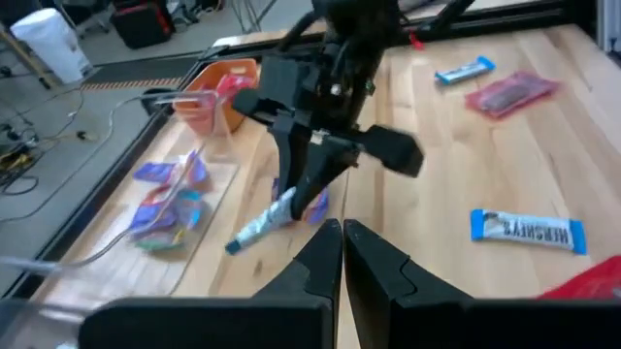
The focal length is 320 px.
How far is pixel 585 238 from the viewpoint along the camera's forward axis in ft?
0.919

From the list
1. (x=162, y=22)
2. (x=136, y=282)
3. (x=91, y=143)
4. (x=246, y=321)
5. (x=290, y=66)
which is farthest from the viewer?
(x=162, y=22)

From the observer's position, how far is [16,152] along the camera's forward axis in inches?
97.05

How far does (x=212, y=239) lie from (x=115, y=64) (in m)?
4.014

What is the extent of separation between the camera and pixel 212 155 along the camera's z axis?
19.09 inches

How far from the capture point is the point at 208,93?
0.404 metres

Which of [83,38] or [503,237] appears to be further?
[83,38]

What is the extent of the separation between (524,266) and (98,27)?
591.1 centimetres

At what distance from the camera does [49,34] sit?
121.45 inches

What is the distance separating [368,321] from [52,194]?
2586 mm

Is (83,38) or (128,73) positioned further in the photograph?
(83,38)

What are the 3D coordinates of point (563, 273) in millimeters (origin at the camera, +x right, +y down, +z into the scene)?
(213, 82, 264)

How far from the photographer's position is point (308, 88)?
0.220 metres

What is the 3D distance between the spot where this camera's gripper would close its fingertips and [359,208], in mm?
254

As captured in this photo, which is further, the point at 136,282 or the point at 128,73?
the point at 128,73

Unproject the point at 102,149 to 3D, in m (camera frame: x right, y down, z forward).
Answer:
(-1.543, -0.202, 2.279)

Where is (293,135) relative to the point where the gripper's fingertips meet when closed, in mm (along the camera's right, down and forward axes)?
(-28, -57, 171)

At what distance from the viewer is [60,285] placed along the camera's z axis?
0.370 meters

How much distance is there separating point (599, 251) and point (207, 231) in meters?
0.395

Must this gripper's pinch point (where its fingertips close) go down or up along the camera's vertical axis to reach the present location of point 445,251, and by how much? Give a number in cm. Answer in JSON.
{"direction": "down", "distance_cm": 5.2}

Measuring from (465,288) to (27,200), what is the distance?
2668 mm

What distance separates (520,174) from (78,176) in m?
2.527

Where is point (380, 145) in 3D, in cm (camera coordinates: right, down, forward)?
(5.1, -2.4, 23.6)

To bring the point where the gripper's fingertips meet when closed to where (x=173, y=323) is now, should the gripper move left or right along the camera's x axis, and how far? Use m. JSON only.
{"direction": "left", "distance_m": 0.026}

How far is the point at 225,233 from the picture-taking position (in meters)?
0.375

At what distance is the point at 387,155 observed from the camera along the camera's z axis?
23.0cm

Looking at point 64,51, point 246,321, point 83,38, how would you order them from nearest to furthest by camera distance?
1. point 246,321
2. point 64,51
3. point 83,38
